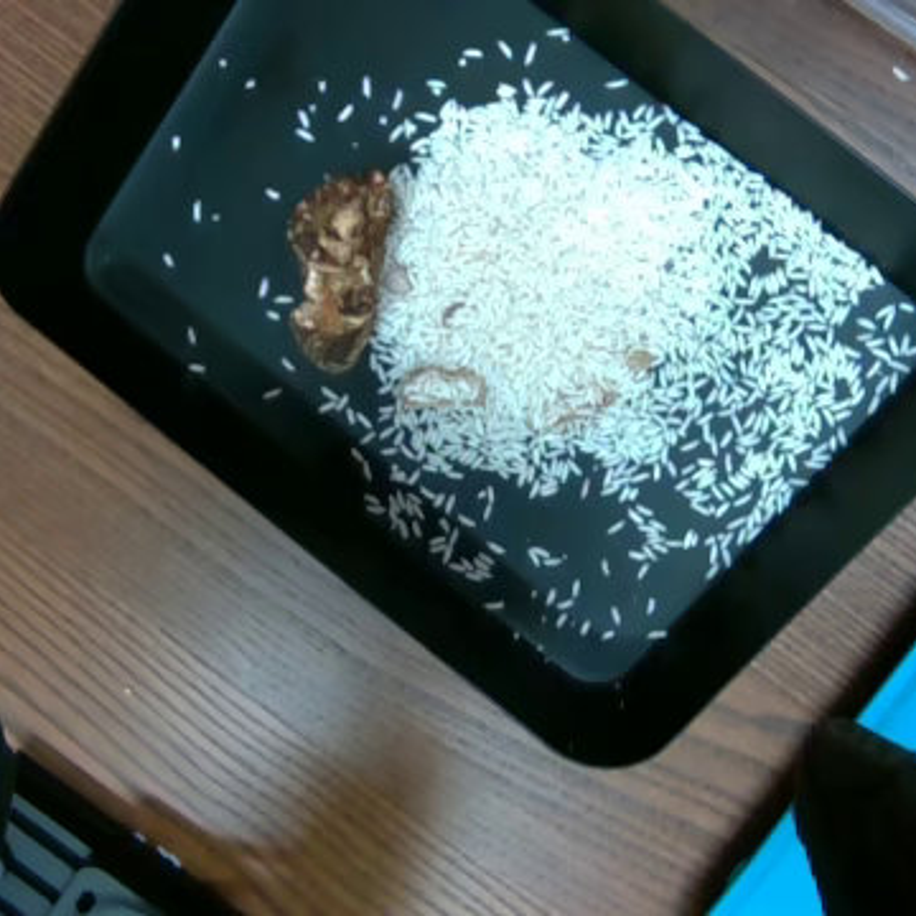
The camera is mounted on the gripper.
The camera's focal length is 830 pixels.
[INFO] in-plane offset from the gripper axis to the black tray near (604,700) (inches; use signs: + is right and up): [+3, -5]
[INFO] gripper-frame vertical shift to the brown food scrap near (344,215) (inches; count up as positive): +1
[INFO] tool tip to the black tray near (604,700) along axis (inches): 6
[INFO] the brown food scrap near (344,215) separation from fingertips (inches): 8
